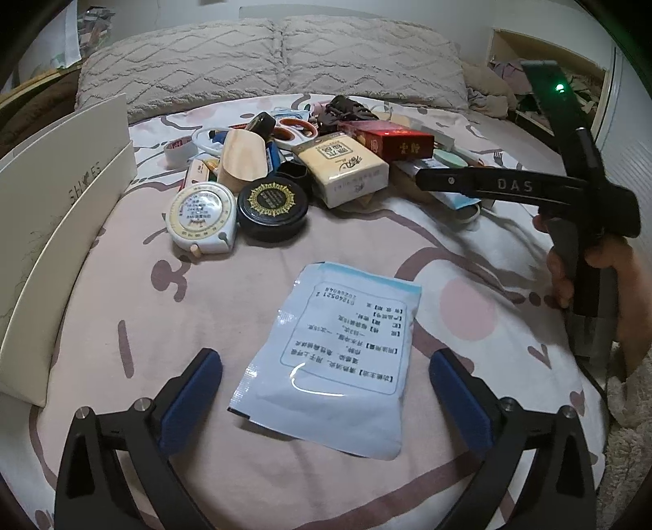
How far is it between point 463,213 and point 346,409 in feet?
0.63

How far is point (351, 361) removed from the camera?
0.324ft

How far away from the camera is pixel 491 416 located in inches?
2.31

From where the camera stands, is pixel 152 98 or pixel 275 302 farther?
pixel 152 98

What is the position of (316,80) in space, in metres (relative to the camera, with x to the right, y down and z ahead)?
(-0.019, -0.556, 0.536)

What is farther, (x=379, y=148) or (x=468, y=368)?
(x=379, y=148)

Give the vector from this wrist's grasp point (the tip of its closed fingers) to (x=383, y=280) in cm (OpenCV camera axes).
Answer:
(3.3, -3.5, 0.5)

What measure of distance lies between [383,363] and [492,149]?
50.4cm

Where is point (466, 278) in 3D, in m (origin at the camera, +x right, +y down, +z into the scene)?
(0.097, -0.002, 0.150)

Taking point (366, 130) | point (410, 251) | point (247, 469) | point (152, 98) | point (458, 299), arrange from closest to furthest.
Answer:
1. point (247, 469)
2. point (458, 299)
3. point (410, 251)
4. point (366, 130)
5. point (152, 98)

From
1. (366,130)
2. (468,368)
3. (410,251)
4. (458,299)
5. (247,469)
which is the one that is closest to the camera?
(247,469)

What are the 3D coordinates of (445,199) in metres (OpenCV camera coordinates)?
(0.097, -0.065, 0.176)

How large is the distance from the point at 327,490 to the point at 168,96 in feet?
2.47

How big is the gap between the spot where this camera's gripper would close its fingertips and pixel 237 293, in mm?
56

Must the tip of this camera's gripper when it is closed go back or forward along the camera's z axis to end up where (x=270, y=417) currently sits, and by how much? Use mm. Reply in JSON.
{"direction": "back", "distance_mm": 45}

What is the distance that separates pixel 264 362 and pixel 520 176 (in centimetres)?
15.9

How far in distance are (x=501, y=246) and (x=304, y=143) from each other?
0.20 meters

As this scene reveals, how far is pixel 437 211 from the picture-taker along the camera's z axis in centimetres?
19.8

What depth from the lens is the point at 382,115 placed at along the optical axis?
280 millimetres

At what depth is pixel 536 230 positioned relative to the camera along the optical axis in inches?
8.25

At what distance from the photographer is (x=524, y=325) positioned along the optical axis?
0.418 feet

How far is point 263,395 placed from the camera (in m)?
0.09

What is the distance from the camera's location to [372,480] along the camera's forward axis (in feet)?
0.25

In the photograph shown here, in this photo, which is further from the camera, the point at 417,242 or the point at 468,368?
the point at 417,242

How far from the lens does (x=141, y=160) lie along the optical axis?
0.882 feet

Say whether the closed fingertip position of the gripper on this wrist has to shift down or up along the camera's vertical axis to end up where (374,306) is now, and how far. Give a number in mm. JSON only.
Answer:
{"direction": "up", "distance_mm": 22}

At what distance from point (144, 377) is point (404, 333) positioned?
5.12 inches
